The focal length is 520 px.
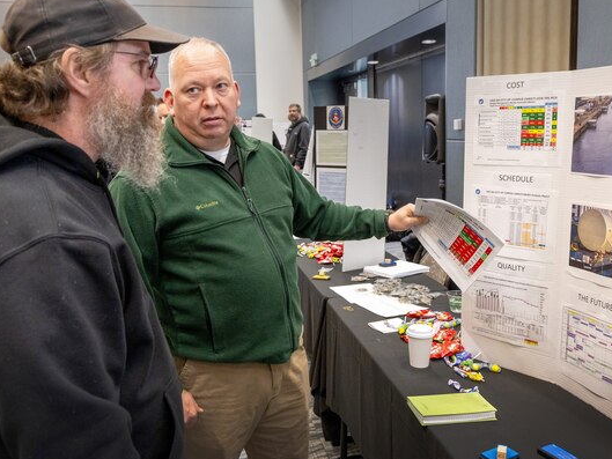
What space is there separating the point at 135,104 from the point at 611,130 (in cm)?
105

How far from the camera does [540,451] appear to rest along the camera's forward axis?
1.12 meters

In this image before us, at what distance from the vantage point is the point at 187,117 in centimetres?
151

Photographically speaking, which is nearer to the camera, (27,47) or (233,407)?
(27,47)

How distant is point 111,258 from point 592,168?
111 cm

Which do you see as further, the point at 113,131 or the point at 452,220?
the point at 452,220

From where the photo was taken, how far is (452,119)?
4337 mm

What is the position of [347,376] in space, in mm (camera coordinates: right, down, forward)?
(162, 568, 2018)

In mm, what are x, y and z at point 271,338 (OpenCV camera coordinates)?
(-97, 308, 1484)

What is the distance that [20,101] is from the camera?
863 millimetres

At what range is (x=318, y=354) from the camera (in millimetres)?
2382

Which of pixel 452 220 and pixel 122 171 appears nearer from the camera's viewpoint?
pixel 122 171

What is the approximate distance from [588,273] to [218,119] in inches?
42.2

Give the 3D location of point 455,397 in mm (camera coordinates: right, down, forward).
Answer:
(389, 436, 1348)

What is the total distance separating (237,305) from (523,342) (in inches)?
32.2

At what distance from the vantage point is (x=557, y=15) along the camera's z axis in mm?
2796

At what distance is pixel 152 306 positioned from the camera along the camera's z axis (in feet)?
3.20

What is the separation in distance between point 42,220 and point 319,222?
120 centimetres

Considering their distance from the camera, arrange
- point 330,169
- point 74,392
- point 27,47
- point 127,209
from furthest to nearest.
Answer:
point 330,169
point 127,209
point 27,47
point 74,392

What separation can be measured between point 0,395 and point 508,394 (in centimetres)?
119

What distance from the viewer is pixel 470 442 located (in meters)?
1.17

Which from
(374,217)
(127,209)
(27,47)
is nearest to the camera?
(27,47)

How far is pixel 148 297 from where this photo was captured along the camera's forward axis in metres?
0.96
